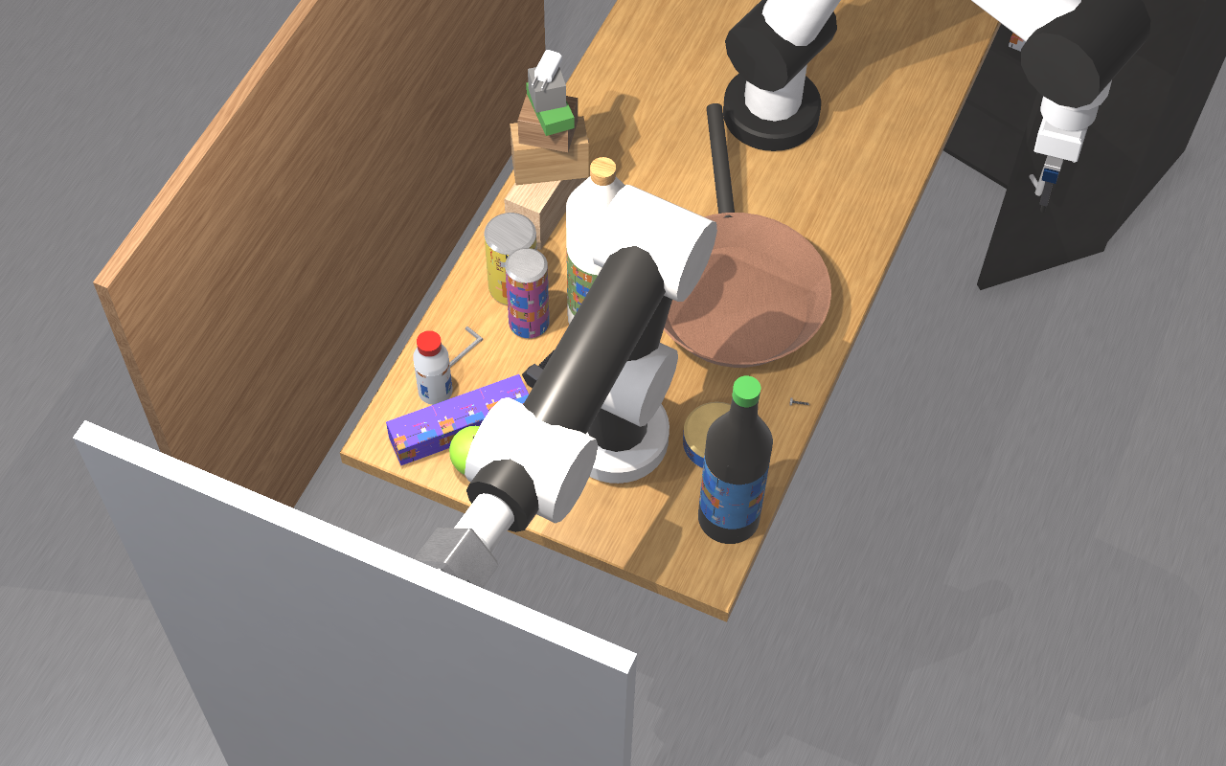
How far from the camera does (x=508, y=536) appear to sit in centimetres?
301.1

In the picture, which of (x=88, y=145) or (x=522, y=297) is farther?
(x=88, y=145)

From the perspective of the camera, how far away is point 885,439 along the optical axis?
3116mm

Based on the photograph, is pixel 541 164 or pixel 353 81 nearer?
pixel 541 164

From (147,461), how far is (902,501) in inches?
66.24

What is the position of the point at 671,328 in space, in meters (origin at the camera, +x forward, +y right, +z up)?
(2.384, 0.076, 0.070)

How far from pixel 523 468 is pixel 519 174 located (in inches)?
23.70

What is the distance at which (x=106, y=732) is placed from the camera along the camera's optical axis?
2.825 m

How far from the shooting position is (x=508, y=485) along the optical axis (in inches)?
74.88

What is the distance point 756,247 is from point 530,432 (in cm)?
64.1

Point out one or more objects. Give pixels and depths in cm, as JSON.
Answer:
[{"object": "hex key", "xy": [469, 347], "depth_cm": 237.1}, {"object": "block", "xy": [550, 160], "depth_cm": 238.1}]

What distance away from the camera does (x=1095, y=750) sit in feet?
9.282

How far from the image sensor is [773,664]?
2898mm

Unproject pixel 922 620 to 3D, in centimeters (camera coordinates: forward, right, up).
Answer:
(294.0, 49.6, -38.1)

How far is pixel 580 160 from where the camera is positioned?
7.841 ft

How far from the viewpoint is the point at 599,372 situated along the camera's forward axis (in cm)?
197.6

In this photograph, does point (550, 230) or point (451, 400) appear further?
point (550, 230)

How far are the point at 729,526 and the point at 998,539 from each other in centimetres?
96.9
